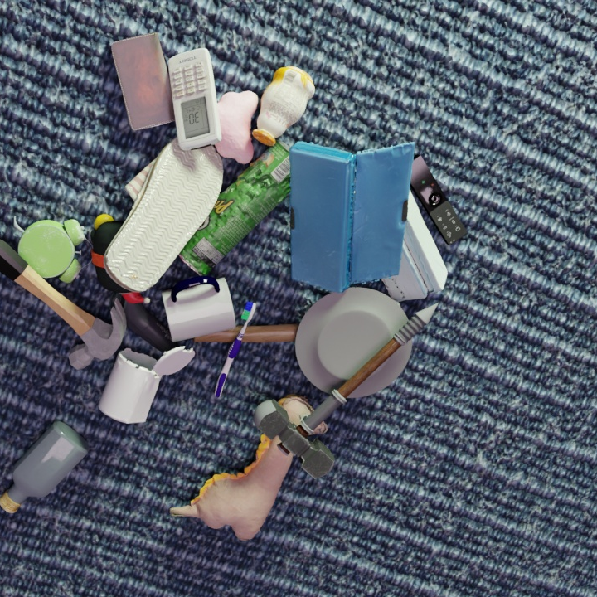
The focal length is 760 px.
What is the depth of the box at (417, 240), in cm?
115.8
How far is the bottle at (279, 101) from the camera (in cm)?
107.0
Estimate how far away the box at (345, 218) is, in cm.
107.2
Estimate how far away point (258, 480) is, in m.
1.195
